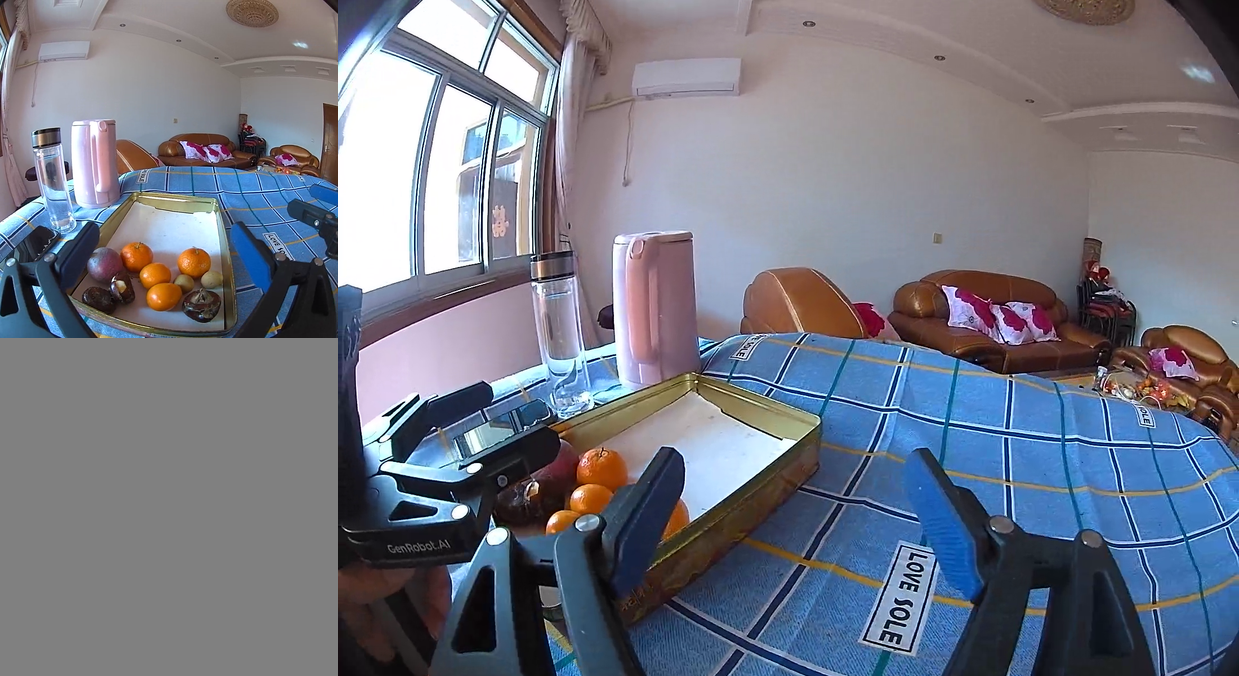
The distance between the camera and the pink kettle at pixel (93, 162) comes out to 34.7 cm.
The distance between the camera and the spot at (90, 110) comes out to 209.5 cm.
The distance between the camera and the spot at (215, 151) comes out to 286.9 cm.
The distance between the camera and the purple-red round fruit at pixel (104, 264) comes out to 15.5 cm.
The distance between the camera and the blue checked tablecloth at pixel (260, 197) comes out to 43.2 cm.
